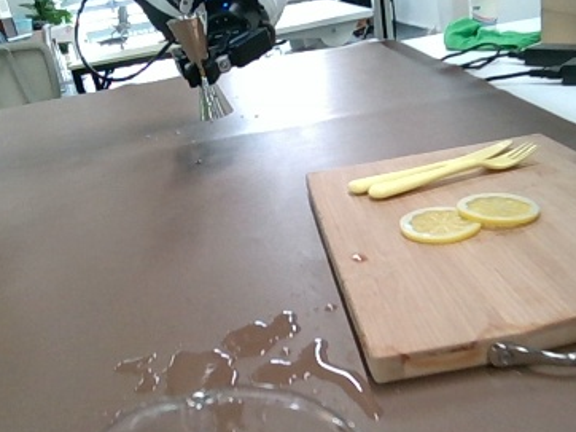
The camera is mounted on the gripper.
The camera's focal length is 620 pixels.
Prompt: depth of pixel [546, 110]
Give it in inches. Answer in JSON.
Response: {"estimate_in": 29.6}

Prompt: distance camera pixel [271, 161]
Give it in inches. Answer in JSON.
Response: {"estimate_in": 29.2}

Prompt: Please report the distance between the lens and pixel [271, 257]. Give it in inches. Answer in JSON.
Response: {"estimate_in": 19.1}

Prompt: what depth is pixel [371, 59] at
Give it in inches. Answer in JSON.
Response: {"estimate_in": 53.0}

